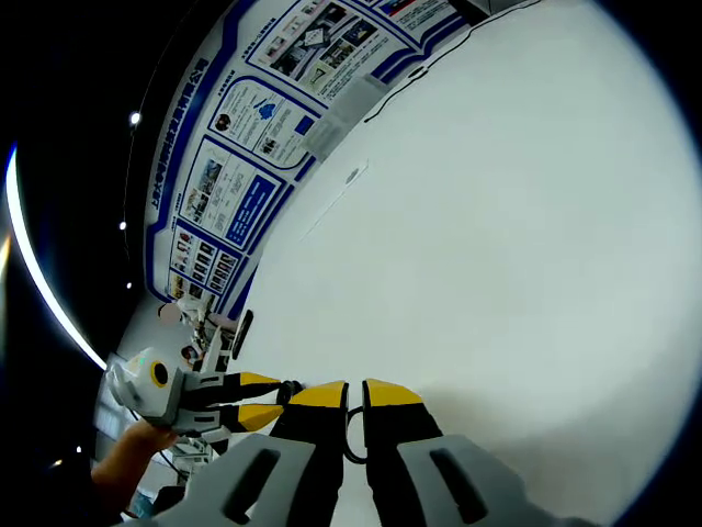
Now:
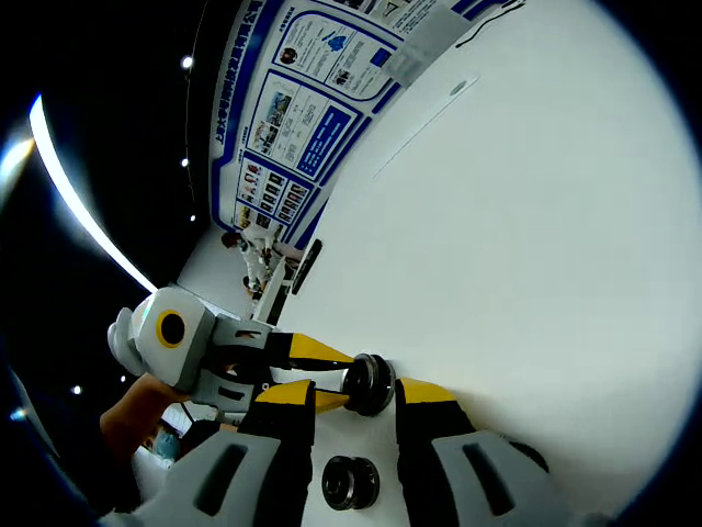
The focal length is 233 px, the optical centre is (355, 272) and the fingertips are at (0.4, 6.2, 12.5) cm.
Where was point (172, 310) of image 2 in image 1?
[159, 360]
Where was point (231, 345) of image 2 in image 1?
[199, 388]
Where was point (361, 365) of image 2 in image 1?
[287, 385]
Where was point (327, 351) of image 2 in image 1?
[264, 378]
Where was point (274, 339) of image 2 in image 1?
[229, 379]
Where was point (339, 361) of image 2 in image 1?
[271, 383]
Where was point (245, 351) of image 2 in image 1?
[210, 389]
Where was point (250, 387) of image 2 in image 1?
[217, 412]
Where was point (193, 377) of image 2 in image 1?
[174, 413]
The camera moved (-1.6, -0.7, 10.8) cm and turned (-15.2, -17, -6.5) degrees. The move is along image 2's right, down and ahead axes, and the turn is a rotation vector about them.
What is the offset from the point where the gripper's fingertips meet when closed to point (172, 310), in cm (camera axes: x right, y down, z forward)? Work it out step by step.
Same point in image 1: (159, 360)
Lens distortion: too large to triangulate
Depth ≈ 13.1 cm
Right of the camera ≈ -13.5 cm
Down from the camera ≈ 2.8 cm
From the fingertips = (right, down, depth) - fingertips = (-13.5, 2.8, 13.1) - (0.4, 6.2, 12.5) = (-13.9, -3.4, 0.6) cm
Would closing now pinch that exact spot? no
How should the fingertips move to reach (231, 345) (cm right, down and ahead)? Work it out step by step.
Same point in image 1: (199, 388)
Lens distortion: too large to triangulate
Depth ≈ 15.7 cm
Right of the camera ≈ -9.6 cm
Down from the camera ≈ 5.7 cm
From the fingertips = (right, down, depth) - fingertips = (-9.6, 5.7, 15.7) - (0.4, 6.2, 12.5) = (-10.0, -0.5, 3.2) cm
Would closing now pinch that exact spot? no
